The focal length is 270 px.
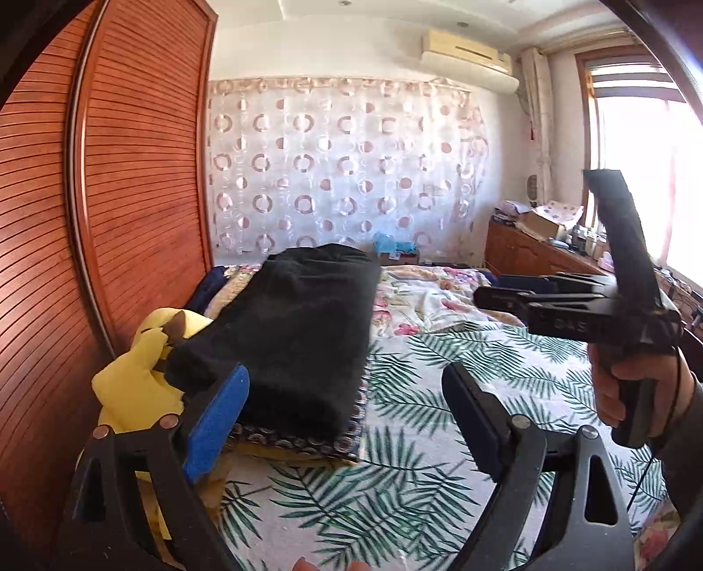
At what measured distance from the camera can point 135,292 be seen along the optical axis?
0.567 meters

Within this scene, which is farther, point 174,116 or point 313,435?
point 174,116

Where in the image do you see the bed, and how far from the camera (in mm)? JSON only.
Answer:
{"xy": [440, 352], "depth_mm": 390}

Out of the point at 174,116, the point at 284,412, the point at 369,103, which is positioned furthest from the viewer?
the point at 369,103

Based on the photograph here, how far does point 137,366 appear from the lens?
317mm

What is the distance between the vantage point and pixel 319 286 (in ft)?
0.896

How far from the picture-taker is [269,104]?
4.854 ft

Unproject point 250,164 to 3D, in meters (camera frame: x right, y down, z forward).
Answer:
(-0.657, -0.924, 1.655)

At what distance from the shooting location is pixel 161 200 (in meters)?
0.661

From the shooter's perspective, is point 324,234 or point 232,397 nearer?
point 232,397

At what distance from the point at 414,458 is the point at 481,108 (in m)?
2.296

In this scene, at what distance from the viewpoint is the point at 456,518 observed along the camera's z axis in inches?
6.47

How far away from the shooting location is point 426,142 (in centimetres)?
166.3

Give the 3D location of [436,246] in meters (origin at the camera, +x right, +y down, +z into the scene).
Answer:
(0.694, -0.387, 1.990)

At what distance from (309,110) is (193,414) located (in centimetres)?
196.6

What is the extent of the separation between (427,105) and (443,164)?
464mm

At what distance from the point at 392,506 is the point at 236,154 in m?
2.020

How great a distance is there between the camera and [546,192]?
60.61 inches
